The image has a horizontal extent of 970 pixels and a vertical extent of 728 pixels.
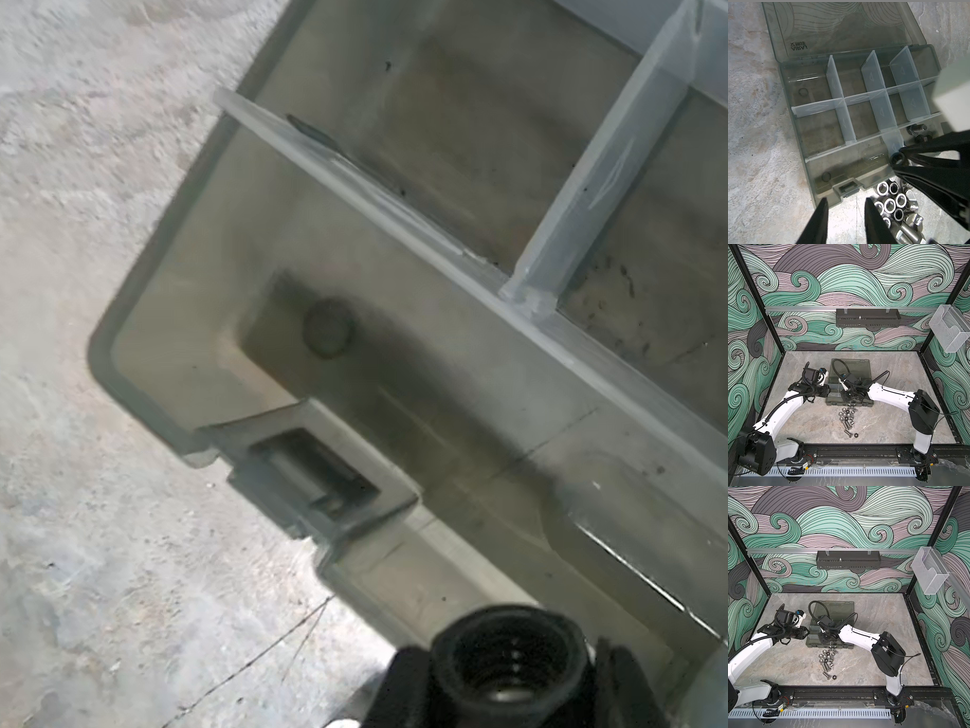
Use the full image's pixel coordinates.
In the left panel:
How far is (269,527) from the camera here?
21.5cm

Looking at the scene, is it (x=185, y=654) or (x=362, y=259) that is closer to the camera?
(x=362, y=259)

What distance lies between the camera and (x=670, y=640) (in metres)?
0.170

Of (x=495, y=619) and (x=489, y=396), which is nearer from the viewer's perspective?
(x=495, y=619)

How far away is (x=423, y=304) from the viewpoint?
0.192 metres

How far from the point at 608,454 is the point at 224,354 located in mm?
107

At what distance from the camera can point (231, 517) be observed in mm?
220

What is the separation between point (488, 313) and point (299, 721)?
0.117 metres

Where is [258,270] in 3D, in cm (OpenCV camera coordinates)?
(-2.7, -2.5, 20.6)

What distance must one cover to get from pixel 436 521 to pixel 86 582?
4.40 inches

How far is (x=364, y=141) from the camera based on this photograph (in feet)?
0.641

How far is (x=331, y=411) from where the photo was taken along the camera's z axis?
20.3 centimetres

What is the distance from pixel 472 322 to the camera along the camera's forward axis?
18.7 cm

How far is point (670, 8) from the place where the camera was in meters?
0.126

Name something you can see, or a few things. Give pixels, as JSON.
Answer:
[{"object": "black nut", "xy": [509, 691]}]

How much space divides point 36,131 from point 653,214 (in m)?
0.191

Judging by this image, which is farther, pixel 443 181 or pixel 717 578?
pixel 443 181

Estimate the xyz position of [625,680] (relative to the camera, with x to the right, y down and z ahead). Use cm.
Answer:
(3.1, 3.4, 8.3)
